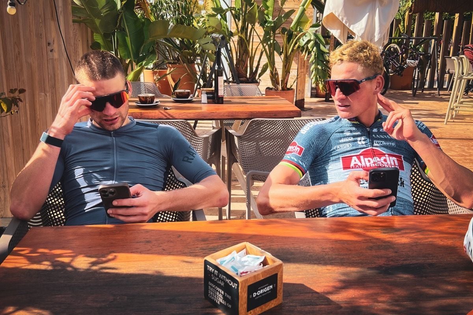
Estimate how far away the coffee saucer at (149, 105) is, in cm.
405.5
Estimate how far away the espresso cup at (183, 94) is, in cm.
454.3
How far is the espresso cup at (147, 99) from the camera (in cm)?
411.3
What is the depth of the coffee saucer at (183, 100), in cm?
452.7
